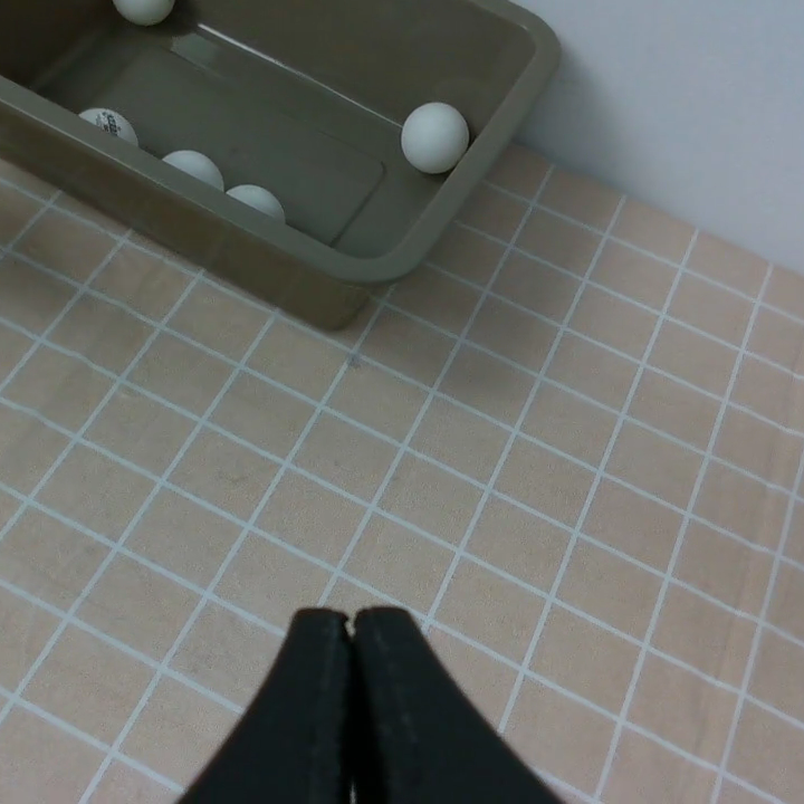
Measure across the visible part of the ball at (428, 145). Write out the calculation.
Real size ≈ 3.9 cm
Edge pixels: (413, 166), (455, 110)
Size in the image = √((455 − 413)² + (166 − 110)²) = 70 px
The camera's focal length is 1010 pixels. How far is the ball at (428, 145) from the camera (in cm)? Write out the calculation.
Distance = focal length × real size ÷ size in the image = 1010 × 3.9 ÷ 70 = 56.3 cm
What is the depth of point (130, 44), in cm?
63.3
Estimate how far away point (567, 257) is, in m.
0.596
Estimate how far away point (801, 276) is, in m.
0.612
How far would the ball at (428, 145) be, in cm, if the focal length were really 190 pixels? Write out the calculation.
Distance = focal length × real size ÷ size in the image = 190 × 3.9 ÷ 70 = 10.6 cm
